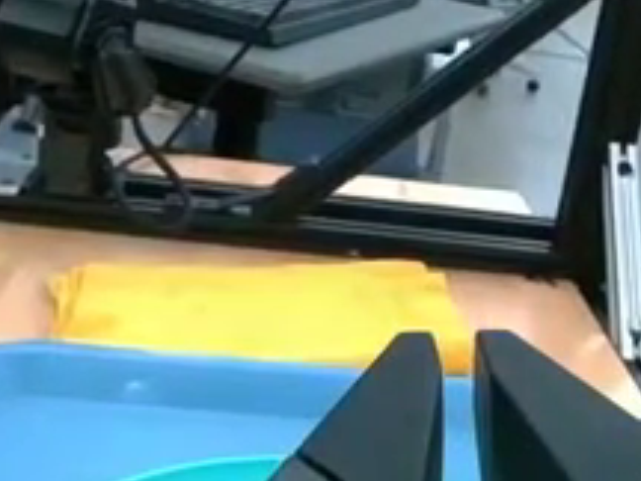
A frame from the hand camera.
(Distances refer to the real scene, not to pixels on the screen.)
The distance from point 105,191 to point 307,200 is 140 mm.
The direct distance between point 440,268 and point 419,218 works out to 49 mm.
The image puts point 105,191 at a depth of 674 mm.
